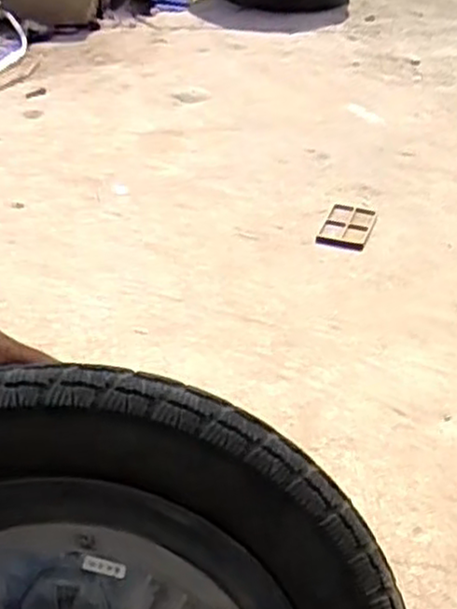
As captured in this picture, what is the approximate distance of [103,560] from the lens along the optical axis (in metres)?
0.33

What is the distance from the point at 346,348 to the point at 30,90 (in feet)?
2.50

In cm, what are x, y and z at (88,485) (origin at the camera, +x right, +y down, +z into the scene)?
(-6.4, 8.3, 32.9)

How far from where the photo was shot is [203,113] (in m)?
1.19

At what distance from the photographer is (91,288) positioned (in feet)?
2.81

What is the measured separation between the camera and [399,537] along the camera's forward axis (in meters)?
0.59

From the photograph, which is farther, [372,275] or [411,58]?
[411,58]

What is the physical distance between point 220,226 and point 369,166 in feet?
0.86

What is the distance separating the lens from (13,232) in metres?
0.93

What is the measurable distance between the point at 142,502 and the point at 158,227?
2.076 ft

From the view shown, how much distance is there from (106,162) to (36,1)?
0.58 metres

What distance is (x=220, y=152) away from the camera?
3.565 feet

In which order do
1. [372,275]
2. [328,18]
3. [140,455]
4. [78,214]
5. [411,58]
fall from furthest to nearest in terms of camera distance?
[328,18] > [411,58] > [78,214] > [372,275] > [140,455]

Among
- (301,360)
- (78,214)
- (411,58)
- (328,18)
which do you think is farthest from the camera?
(328,18)

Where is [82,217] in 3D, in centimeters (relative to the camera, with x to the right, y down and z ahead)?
(-18.3, -10.7, 96.4)

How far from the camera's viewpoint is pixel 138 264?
0.88 m

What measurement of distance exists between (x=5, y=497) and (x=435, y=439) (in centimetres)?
45.8

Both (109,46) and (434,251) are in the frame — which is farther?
(109,46)

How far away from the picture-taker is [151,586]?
0.32 meters

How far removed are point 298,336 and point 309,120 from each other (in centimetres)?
51.0

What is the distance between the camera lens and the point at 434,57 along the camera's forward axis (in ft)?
4.56

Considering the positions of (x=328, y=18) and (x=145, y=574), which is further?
(x=328, y=18)

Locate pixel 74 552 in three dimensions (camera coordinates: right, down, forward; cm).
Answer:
(-7.1, 11.4, 32.7)
